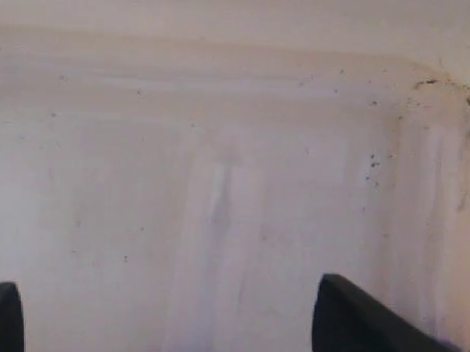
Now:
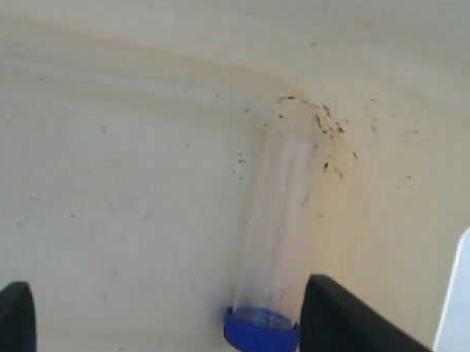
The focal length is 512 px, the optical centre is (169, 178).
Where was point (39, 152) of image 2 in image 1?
[140, 176]
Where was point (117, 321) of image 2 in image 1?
out of view
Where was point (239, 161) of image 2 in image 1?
[372, 165]
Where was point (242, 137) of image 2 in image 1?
[372, 136]
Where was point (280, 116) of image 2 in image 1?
[419, 105]
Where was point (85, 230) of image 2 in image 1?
[198, 258]
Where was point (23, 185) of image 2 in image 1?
[127, 214]
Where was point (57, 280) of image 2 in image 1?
[172, 316]
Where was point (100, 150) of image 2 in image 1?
[206, 167]
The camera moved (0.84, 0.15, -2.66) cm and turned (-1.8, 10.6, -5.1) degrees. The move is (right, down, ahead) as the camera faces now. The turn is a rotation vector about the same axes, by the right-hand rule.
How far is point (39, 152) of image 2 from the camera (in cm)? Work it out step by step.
Same point in image 1: (140, 176)
Lens distortion: small
Corrected for the turn = (140, 176) rotated by (1.8, -10.6, 5.1) degrees = (44, 153)
Shift in x = 44 − 39 = 5 px, too small to triangulate
Estimated depth ≈ 22.2 cm
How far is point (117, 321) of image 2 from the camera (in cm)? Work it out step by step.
Same point in image 1: out of view, so can't triangulate
Estimated depth ≈ 23.9 cm
